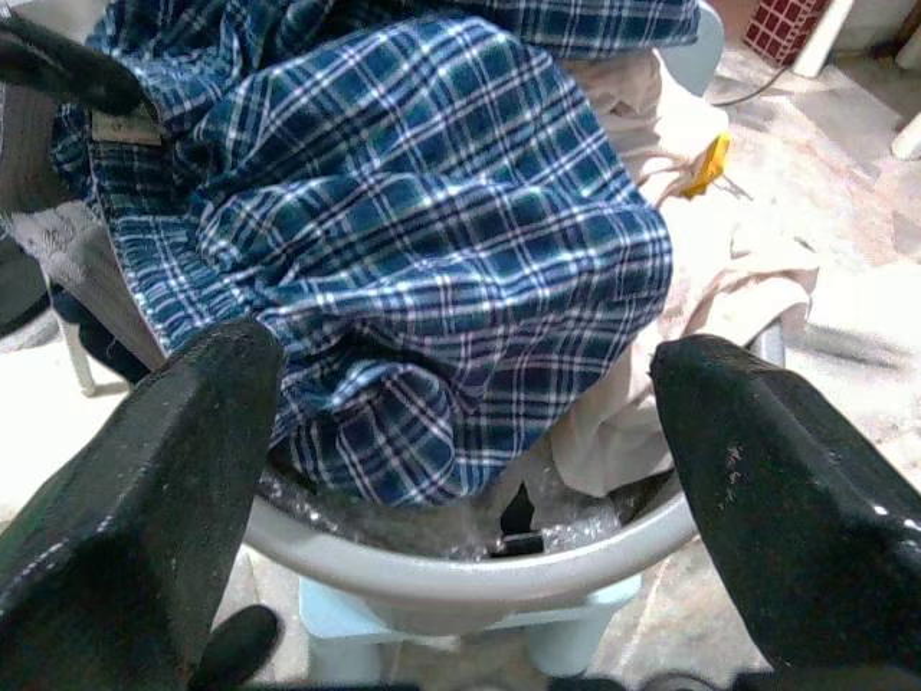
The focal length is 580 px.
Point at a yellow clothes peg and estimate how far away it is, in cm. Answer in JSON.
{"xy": [705, 161], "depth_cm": 33.9}
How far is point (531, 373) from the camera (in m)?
0.235
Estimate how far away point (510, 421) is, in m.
0.241
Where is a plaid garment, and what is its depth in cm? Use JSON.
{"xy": [430, 215], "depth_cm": 20.3}
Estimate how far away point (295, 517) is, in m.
0.219
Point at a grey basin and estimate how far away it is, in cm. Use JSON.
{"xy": [475, 569], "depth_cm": 22.1}
